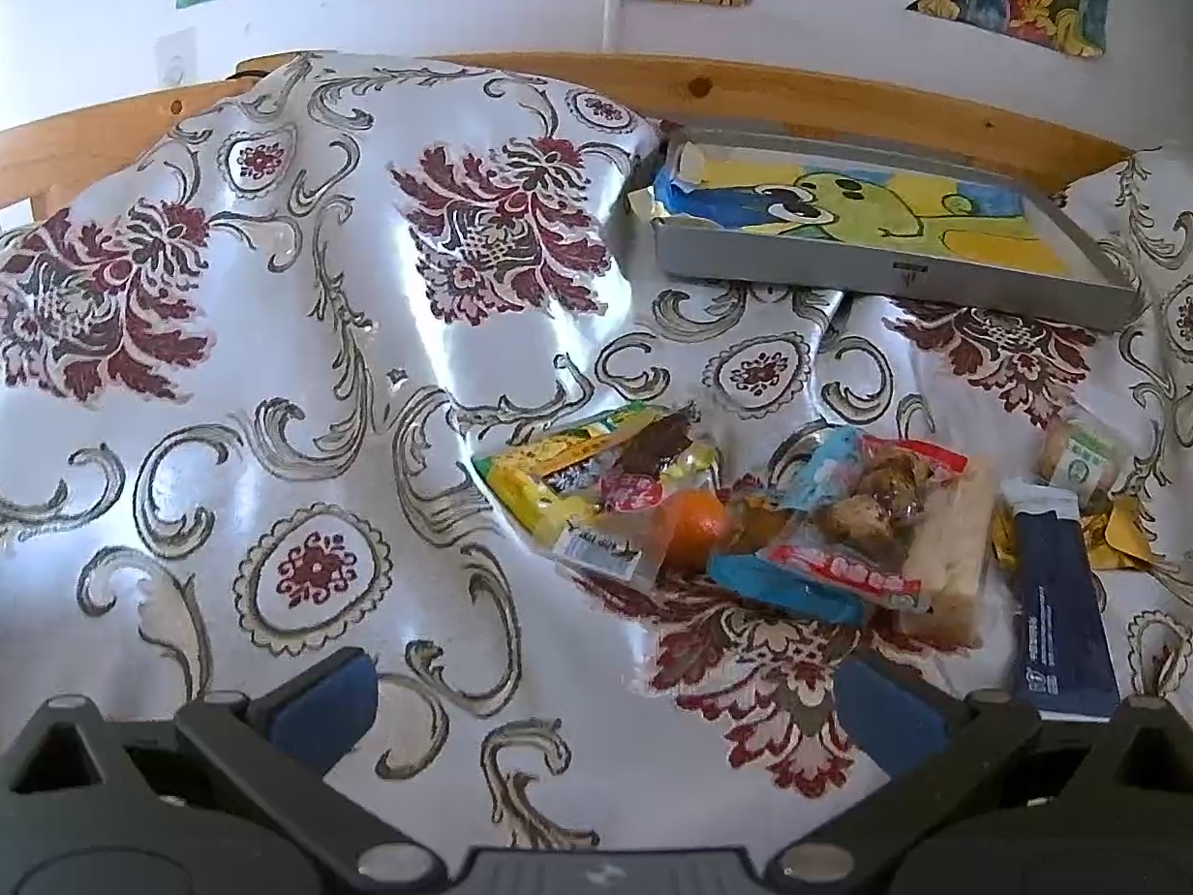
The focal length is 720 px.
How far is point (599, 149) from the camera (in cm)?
50.0
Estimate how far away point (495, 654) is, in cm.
25.7
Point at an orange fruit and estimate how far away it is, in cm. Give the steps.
Location: (695, 517)
Opposite edges: (691, 489), (702, 571)
Size in the image = sqrt((702 - 691)^2 + (571 - 489)^2) = 83 px
Actual size ≈ 3.7 cm
Distance from the camera = focal length * actual size / size in the image = 720 * 3.7 / 83 = 32.1 cm
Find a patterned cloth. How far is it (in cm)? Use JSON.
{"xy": [146, 456], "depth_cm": 25.7}
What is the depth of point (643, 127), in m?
0.563
